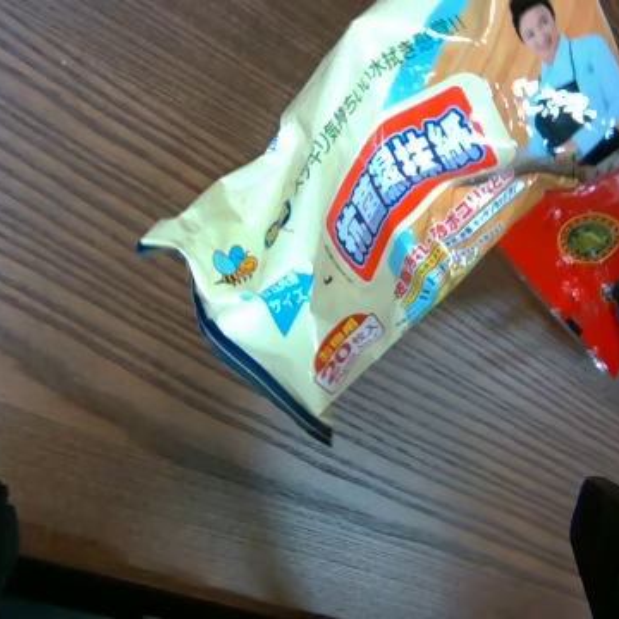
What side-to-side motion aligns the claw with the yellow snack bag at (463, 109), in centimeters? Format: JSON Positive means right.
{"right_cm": 6.4}
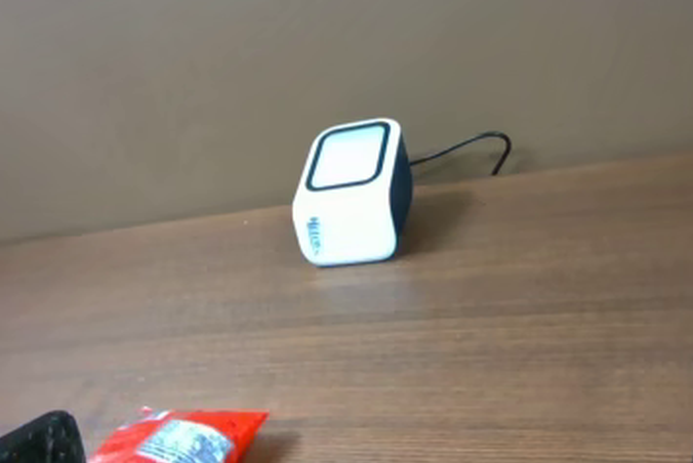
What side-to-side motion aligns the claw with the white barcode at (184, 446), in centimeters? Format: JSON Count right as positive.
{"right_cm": -11.0}
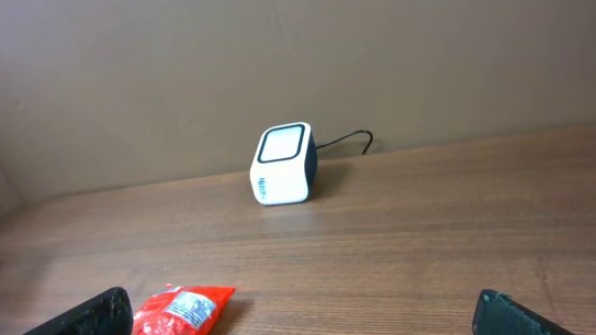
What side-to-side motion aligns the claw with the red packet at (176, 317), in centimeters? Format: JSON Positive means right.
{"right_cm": -11.8}
